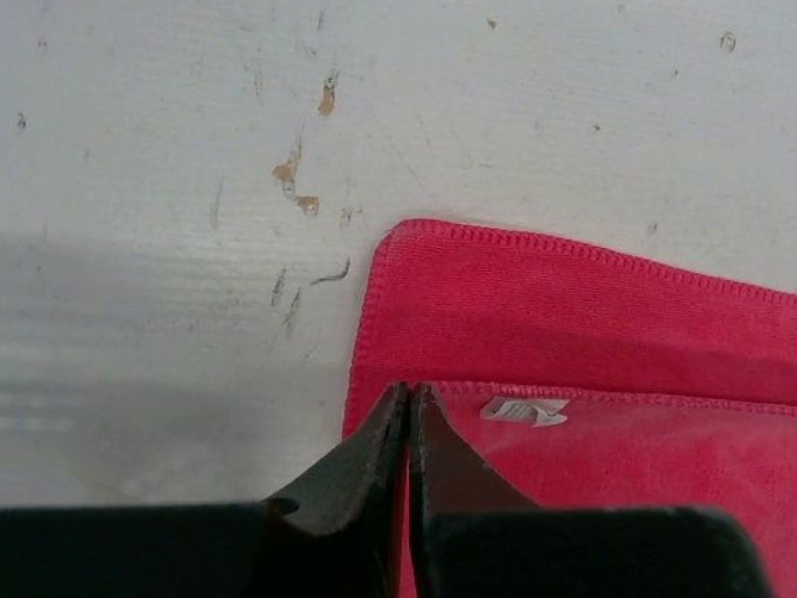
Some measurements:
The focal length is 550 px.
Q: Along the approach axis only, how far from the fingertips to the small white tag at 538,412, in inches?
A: 1.1 in
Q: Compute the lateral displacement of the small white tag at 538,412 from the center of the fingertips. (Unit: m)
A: right: 0.045 m
